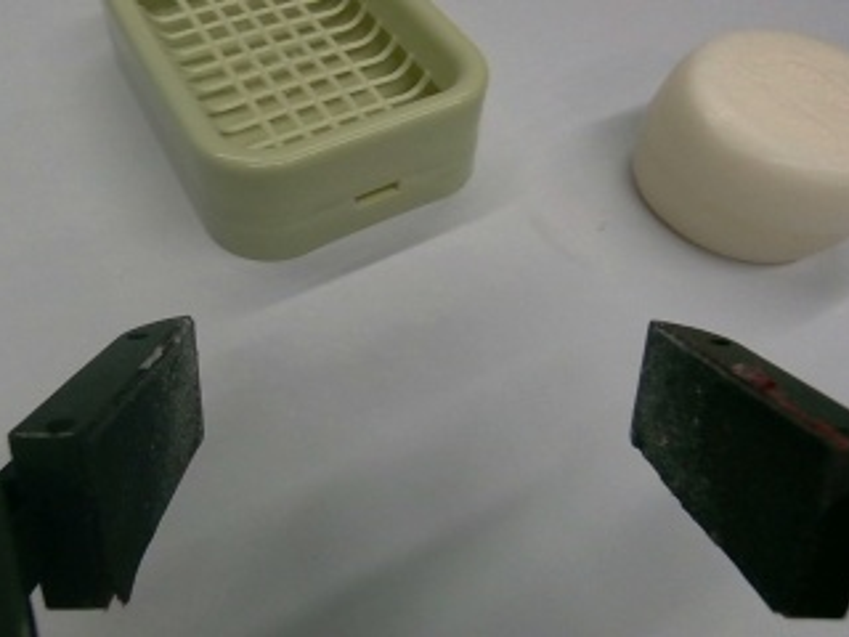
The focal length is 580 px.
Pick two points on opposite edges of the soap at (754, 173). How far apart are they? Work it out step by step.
Physical span ≈ 6.6 cm
Edge pixels: (701, 245), (846, 51)
Span in the image = sqrt((846 - 701)^2 + (245 - 51)^2) = 242 px
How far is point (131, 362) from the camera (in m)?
0.076
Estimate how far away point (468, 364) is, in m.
0.145
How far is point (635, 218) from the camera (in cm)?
17.3
